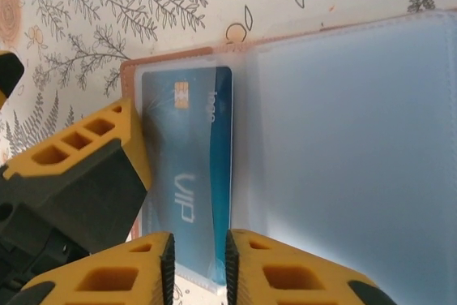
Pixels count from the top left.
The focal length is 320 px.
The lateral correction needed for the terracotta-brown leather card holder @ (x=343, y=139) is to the right.
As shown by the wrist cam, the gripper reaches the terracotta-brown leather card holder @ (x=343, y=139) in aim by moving up.
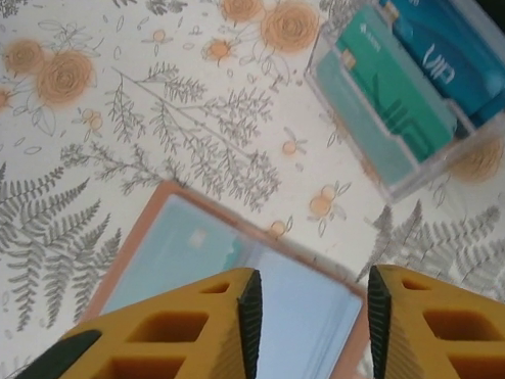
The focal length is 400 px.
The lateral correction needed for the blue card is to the right.
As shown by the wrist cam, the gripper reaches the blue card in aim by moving up.
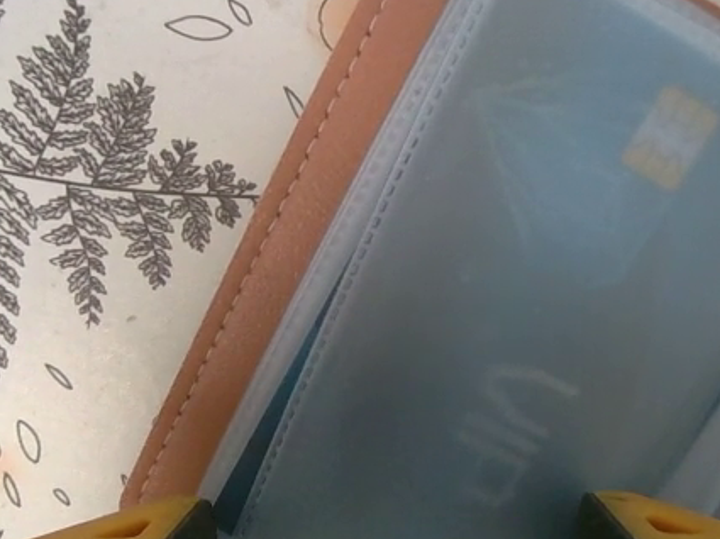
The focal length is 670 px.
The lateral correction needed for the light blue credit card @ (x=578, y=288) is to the right.
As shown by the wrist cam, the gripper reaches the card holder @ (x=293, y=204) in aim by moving up.
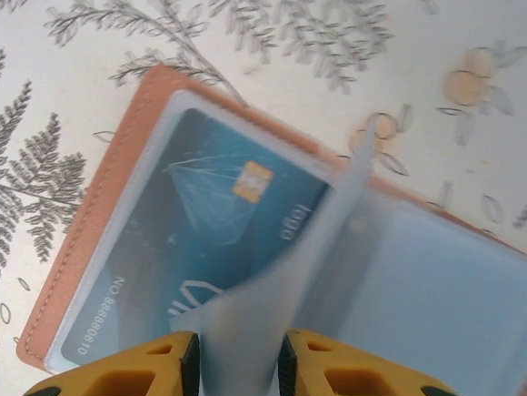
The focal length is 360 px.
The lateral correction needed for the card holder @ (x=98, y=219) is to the left.
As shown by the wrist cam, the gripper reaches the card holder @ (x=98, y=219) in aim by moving up.
